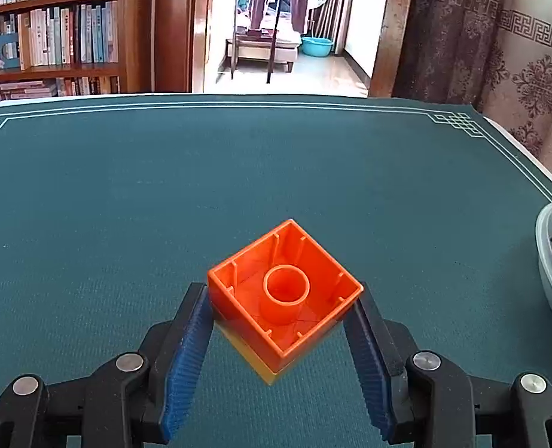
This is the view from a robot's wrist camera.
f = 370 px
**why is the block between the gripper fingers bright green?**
it's not green, the block is orange.

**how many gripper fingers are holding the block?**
two

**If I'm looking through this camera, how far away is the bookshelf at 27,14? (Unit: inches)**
The camera is 35.3in from the bookshelf at 27,14.

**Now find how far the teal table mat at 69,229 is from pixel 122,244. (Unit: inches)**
The distance is about 1.8in.

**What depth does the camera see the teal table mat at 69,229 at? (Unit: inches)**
It's 9.5in away.

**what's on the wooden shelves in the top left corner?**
a bunch of books

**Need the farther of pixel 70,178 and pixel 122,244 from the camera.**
Pixel 70,178 sits farther back.

